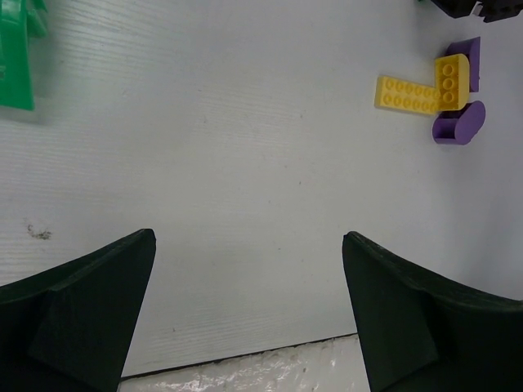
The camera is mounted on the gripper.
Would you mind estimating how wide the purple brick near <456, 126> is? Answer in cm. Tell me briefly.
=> The physical width of the purple brick near <456, 126> comes out to 4.3 cm.
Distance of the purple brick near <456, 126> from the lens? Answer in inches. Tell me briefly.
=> Seen from the camera, the purple brick near <456, 126> lies at a depth of 15.1 in.
